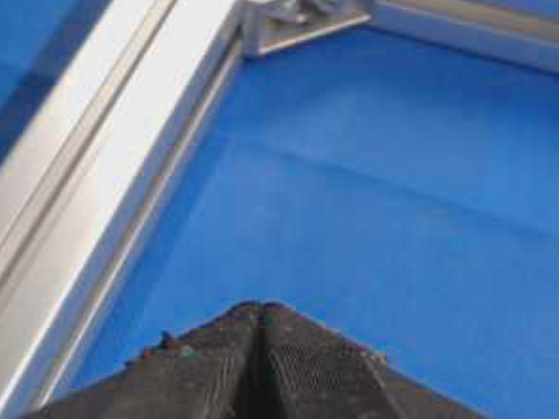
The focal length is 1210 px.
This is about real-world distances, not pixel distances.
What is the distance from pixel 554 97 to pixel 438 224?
0.060 m

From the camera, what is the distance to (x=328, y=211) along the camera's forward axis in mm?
298

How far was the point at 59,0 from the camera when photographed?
0.349m

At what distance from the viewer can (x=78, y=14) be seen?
0.346 meters

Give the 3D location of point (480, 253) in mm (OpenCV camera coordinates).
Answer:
(48, 11, 292)

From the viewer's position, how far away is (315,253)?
28.9 cm

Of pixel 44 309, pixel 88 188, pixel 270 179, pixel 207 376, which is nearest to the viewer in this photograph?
pixel 207 376

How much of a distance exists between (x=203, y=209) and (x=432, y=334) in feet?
0.211

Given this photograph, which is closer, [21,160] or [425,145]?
[21,160]

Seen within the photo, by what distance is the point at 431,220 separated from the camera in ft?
0.977

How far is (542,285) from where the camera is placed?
28.6cm

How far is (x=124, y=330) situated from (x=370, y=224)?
2.65 inches

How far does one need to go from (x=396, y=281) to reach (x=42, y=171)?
86mm

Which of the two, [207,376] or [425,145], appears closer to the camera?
[207,376]

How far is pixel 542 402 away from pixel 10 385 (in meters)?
0.116

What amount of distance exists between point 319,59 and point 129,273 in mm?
93

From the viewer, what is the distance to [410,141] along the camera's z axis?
31.7 cm

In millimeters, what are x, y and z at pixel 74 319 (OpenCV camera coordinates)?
(-42, 22, 245)

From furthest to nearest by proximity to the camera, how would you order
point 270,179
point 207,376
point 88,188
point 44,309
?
point 270,179 > point 88,188 > point 44,309 > point 207,376

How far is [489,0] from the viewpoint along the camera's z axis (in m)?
0.332

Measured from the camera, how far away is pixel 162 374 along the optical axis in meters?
0.116

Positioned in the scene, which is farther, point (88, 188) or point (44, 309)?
point (88, 188)

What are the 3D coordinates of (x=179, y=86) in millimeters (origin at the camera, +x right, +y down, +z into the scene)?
(-24, -29, 288)
